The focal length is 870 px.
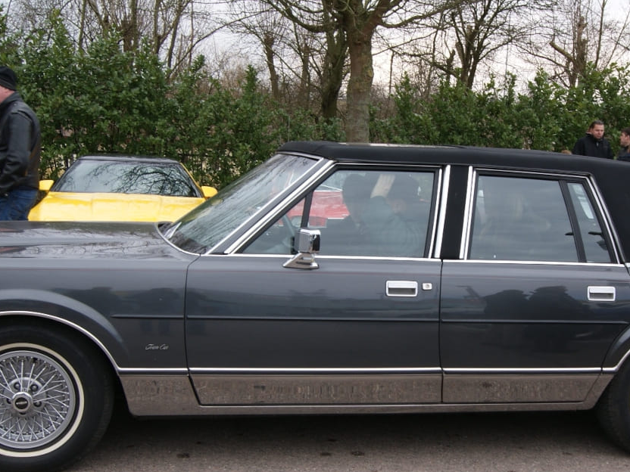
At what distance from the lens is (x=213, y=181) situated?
15.5 metres

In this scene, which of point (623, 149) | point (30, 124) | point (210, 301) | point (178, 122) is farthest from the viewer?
point (178, 122)

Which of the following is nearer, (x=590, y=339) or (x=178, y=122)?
(x=590, y=339)

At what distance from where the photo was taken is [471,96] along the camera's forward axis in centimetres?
1751

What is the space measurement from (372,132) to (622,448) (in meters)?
14.2

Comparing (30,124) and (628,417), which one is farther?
(30,124)

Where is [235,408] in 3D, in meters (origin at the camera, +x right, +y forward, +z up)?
(-0.37, 4.09, -0.82)

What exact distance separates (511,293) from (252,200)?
1402 millimetres

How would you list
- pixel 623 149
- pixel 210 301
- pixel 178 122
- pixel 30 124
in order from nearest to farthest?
pixel 210 301 → pixel 30 124 → pixel 623 149 → pixel 178 122

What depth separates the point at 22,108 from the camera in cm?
650

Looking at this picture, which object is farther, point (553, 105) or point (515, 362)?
point (553, 105)

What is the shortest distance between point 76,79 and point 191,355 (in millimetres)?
11498

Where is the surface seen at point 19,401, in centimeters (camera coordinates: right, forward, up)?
(-134, 395, -75)

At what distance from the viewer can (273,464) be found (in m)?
4.26

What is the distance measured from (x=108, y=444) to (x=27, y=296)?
1.03 meters

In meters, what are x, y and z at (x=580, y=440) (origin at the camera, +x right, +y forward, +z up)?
(1.50, 4.77, -1.15)

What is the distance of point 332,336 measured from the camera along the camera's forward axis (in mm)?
4047

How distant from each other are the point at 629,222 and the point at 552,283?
0.61m

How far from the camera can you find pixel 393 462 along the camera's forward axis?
4.34 m

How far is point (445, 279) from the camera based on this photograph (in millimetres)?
4171

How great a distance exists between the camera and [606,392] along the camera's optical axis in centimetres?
443

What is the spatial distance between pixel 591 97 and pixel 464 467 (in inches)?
575

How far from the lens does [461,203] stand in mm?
4374
